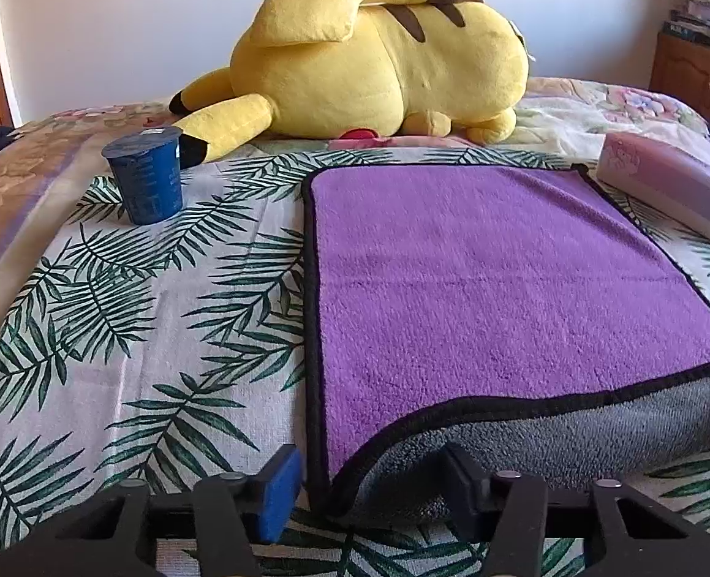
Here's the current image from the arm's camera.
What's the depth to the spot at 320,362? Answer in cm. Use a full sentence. The camera is separated from the spot at 320,362 by 21.3cm.
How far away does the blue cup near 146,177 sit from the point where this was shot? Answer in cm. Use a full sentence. From the viewpoint of this photo, the blue cup near 146,177 is 31.9cm away.
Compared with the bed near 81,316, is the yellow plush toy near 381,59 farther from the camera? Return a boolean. True
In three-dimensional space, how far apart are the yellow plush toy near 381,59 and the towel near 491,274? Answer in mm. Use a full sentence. A straight line from the yellow plush toy near 381,59 to the towel near 491,274 would be 351mm long.
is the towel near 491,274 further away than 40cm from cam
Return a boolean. False
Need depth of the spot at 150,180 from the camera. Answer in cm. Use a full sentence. The spot at 150,180 is at a depth of 32.2cm.
